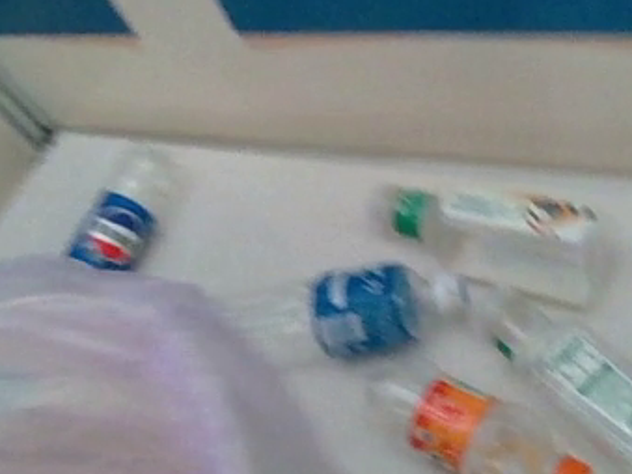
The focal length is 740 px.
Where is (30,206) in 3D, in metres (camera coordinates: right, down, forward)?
(-0.327, -0.034, 0.880)

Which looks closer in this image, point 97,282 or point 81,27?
point 97,282

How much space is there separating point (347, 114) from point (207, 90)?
0.159 m

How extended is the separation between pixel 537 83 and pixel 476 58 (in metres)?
0.052

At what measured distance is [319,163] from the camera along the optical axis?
2.414 ft

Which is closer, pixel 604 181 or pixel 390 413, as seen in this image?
pixel 390 413

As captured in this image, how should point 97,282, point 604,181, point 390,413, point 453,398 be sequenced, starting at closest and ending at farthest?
point 97,282 → point 453,398 → point 390,413 → point 604,181

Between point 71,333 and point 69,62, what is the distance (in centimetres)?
62.8

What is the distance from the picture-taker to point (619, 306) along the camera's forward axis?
1.706ft

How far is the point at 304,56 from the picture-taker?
0.663 meters

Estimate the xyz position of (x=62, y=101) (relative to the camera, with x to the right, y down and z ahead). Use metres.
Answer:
(-0.303, -0.161, 0.925)

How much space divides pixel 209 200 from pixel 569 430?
1.417 ft

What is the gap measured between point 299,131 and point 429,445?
391mm

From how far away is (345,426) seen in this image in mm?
551

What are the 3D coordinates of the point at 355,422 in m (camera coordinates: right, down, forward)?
(0.030, 0.142, 0.550)

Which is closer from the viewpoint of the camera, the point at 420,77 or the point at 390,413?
the point at 390,413

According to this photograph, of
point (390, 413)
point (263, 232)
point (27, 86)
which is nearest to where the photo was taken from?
point (390, 413)

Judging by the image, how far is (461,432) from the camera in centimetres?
45.8

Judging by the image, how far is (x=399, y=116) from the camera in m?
0.675

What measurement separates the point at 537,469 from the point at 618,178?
26.2 cm

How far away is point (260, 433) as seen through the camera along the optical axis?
221 mm

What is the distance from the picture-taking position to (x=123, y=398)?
27.8 centimetres

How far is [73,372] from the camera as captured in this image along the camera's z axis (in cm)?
29.0
